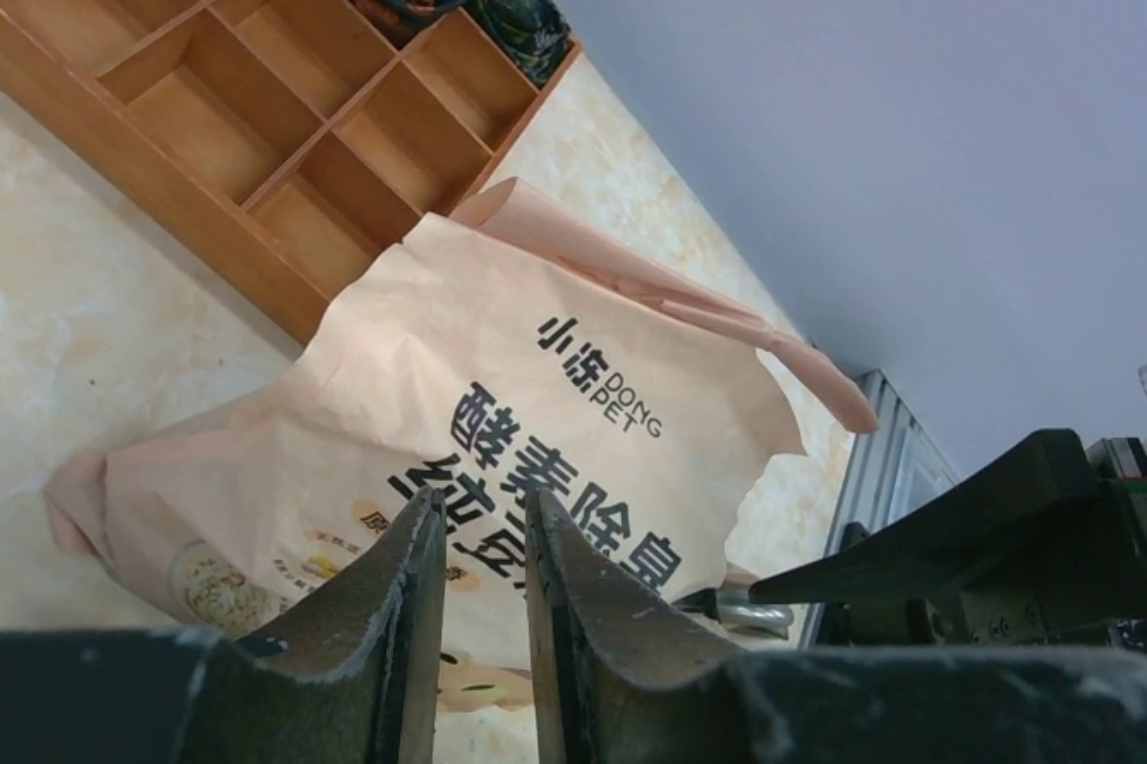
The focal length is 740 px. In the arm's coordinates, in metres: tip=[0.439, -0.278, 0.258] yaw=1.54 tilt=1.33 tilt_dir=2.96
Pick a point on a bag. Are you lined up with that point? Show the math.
Bag: at (519, 361)
Where the gripper would land if lowered vertically: (209, 634)
Offset right in the image ≈ 0.041 m
Offset up in the image ≈ 0.065 m
Image right, in the arm's axes = (cos(yaw), sin(yaw)) = (cos(1.54), sin(1.54)) = (0.031, 1.000)
Image up, in the arm's axes = (-sin(yaw), cos(yaw)) = (-1.000, 0.031)
Move = offset right * image right + offset up * image up = 0.041 * (0.031, 1.000) + 0.065 * (-1.000, 0.031) = (-0.064, 0.043) m
Target = tip + move = (0.439, -0.278) + (-0.064, 0.043) = (0.375, -0.235) m
Distance to move = sqrt((-0.064)^2 + 0.043^2) = 0.077 m
Lined up (within 0.02 m)? 0.077 >= 0.02, so no
